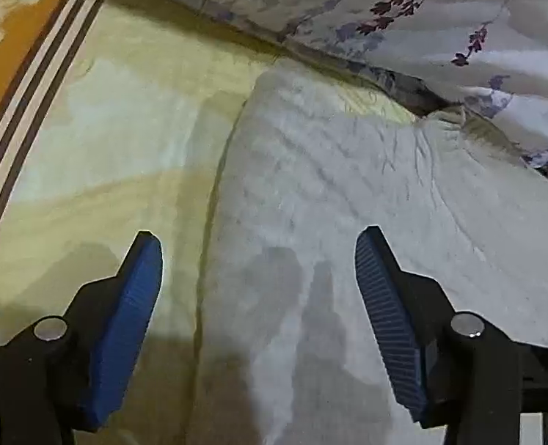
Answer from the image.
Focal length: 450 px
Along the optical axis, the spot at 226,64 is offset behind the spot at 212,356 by 0.050 metres.
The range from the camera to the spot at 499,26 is 0.181 metres.
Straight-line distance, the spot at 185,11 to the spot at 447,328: 0.169 metres.
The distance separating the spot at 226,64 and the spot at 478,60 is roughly 0.124 metres.
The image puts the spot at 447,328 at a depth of 0.078 metres.
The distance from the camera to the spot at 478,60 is 0.195 metres.
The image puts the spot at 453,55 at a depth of 0.194 metres.
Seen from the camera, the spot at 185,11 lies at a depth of 0.180 metres.
